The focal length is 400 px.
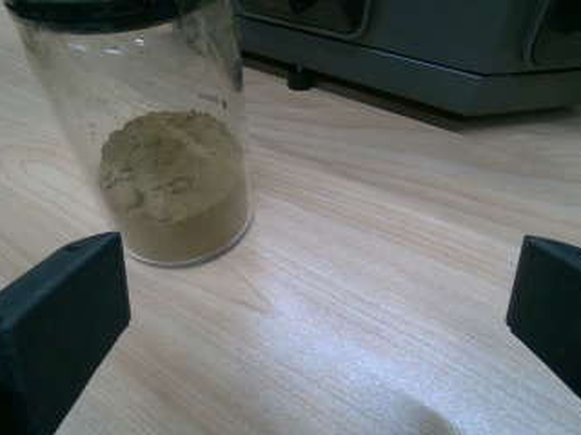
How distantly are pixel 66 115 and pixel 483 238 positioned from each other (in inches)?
6.98

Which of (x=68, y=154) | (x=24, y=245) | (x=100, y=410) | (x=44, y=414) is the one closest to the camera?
(x=44, y=414)

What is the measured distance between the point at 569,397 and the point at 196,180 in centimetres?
14.8

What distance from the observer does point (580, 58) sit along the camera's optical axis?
0.210m

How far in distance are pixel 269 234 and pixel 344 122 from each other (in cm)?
10.7

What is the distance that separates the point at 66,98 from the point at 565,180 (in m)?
0.236

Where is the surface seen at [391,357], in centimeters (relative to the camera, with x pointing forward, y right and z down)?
(14.3, 3.6, 5.1)

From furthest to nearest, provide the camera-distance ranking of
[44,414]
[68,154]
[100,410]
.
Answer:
[68,154]
[100,410]
[44,414]

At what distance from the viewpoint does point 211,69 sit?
12.5 centimetres

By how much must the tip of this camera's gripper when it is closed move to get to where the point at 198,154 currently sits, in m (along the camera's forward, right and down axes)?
(0.027, -0.039, -0.029)

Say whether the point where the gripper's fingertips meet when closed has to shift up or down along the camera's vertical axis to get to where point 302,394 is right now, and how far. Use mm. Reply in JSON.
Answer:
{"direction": "down", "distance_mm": 53}

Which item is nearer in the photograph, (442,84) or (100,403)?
(100,403)

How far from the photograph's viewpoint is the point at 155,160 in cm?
13.4

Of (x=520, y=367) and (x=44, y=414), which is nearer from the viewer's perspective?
(x=44, y=414)

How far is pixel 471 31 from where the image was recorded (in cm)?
20.2

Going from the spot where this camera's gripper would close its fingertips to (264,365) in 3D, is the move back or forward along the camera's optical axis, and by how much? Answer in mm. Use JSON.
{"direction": "forward", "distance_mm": 28}

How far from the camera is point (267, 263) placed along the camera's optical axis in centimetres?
17.4

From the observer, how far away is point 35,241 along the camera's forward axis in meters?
0.182

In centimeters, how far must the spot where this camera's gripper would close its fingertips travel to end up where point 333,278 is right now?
6.0

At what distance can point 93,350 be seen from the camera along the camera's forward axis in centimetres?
7.7

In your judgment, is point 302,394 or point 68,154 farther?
point 68,154

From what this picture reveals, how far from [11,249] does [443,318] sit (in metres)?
0.192

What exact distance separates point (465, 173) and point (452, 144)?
28 mm

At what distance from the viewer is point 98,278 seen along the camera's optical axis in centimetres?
7.9

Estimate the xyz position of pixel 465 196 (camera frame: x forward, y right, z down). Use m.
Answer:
(0.204, 0.090, -0.011)

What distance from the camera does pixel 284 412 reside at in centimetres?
12.9

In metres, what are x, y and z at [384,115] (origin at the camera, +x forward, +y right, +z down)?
(0.262, 0.062, -0.068)
